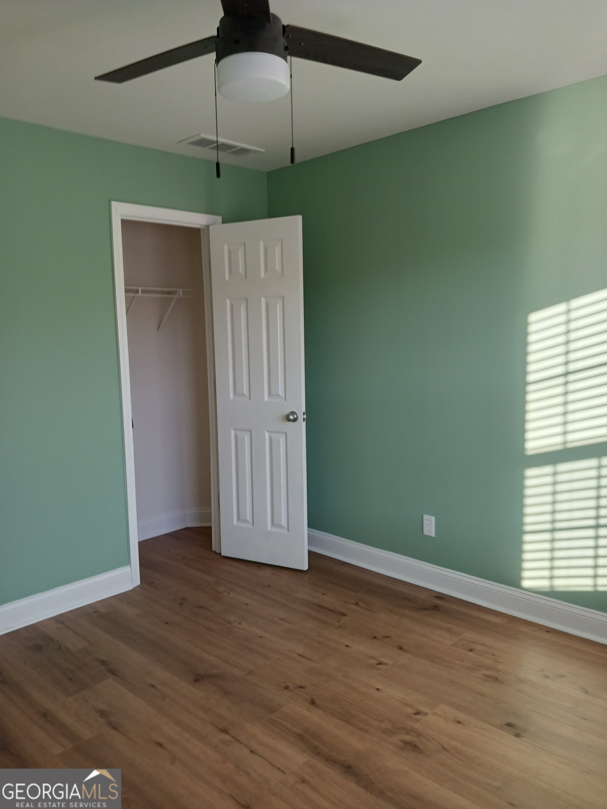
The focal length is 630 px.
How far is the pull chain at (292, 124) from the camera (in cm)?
171.7
